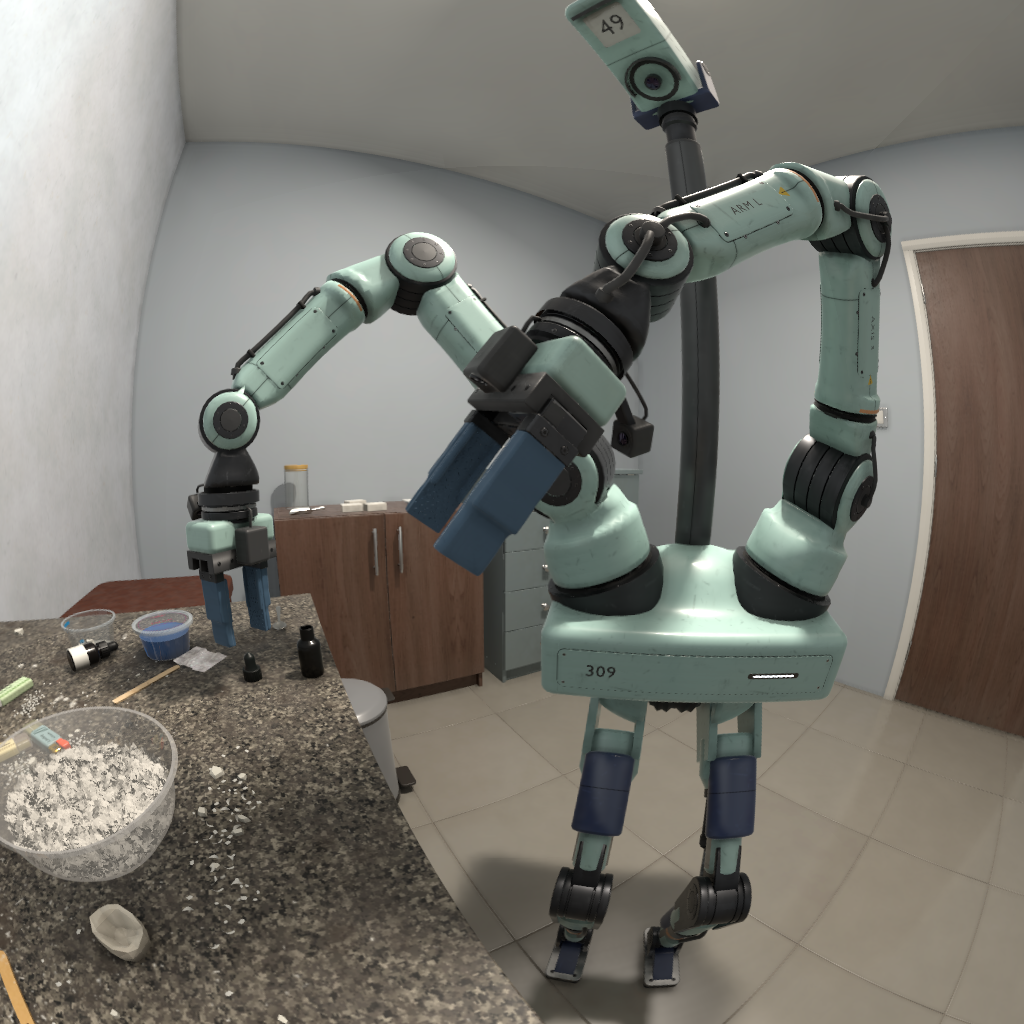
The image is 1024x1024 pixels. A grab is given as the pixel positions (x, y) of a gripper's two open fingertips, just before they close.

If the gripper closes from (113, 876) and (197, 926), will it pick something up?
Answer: No

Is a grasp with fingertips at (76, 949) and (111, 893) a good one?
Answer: No

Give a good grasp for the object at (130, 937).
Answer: [[97, 959], [153, 914]]

